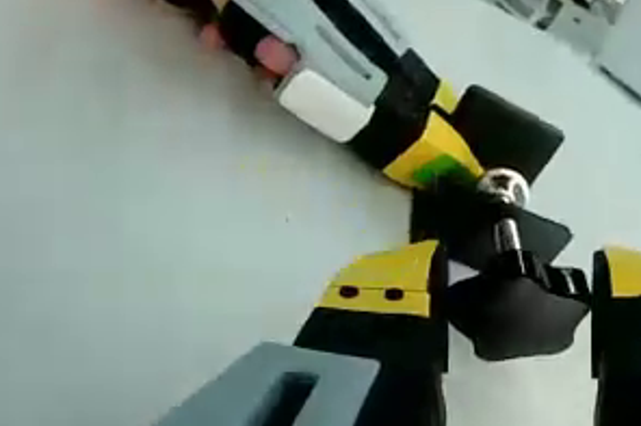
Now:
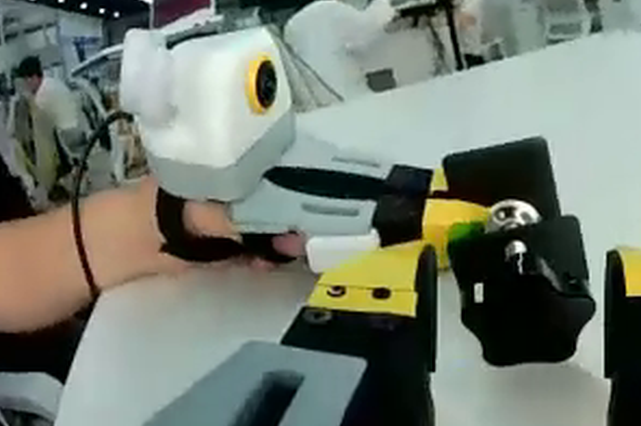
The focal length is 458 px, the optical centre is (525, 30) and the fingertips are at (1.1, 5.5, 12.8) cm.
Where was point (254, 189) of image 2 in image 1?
out of view
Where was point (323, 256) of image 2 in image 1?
[305, 96]
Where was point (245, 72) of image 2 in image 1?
out of view
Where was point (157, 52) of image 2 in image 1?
out of view
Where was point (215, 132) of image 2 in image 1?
out of view
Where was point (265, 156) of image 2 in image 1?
out of view
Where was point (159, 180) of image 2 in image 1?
out of view
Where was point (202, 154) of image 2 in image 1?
out of view
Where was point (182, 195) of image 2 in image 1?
out of view
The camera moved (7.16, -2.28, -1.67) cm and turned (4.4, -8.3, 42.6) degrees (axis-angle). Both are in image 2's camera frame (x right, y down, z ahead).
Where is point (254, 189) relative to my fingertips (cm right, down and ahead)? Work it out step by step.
Match in image 1: out of view, so can't triangulate
Estimated depth ≈ 16.3 cm
Right of the camera ≈ -11.6 cm
Down from the camera ≈ 6.8 cm
From the fingertips = (right, down, depth) − fingertips = (-11.6, 6.8, 16.3) − (1.1, 5.5, 12.8) = (-12.7, 1.3, 3.5) cm
Between the fingers? no
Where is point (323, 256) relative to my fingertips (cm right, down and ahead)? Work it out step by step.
Match in image 1: (305, 96)
Lens distortion: too large to triangulate
Estimated depth ≈ 15.4 cm
Right of the camera ≈ -8.0 cm
Down from the camera ≈ 9.1 cm
From the fingertips = (right, down, depth) − fingertips = (-8.0, 9.1, 15.4) − (1.1, 5.5, 12.8) = (-9.1, 3.6, 2.6) cm
Between the fingers? no
